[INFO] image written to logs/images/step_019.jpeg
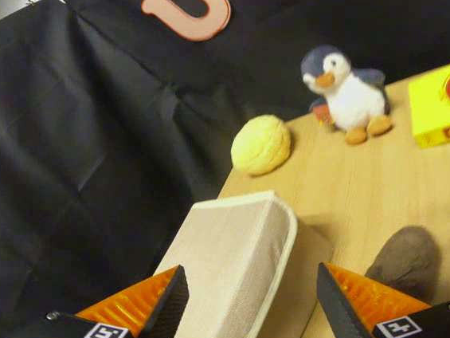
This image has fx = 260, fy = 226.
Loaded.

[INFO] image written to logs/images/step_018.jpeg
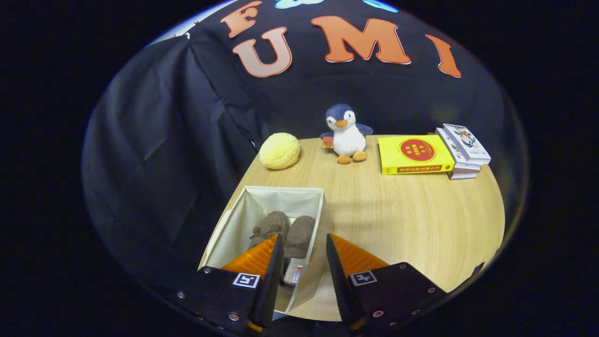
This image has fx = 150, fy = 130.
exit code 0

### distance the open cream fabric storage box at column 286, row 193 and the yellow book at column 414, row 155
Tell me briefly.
Best guess: 44.2 centimeters.

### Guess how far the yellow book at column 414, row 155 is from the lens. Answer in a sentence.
It's 42.1 centimeters away.

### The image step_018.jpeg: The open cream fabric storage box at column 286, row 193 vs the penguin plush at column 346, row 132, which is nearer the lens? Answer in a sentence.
It looks like the open cream fabric storage box is nearer.

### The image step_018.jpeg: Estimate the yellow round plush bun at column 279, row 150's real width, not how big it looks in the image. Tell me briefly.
Something like 15.2 centimeters.

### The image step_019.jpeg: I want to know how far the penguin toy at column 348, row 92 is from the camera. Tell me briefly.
48.7 centimeters.

